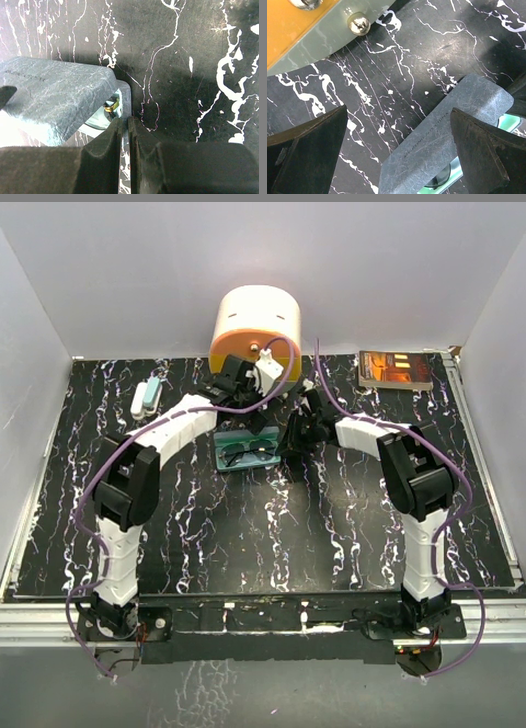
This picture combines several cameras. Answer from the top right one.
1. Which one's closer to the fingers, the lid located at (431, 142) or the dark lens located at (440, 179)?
lid
